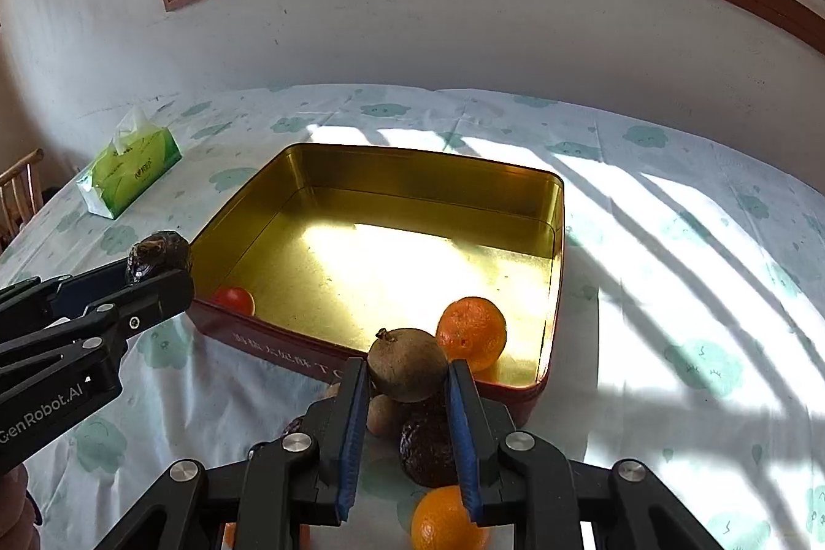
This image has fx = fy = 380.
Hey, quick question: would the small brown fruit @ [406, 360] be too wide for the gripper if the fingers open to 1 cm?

yes

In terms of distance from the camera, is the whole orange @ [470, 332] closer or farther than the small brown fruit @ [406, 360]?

farther

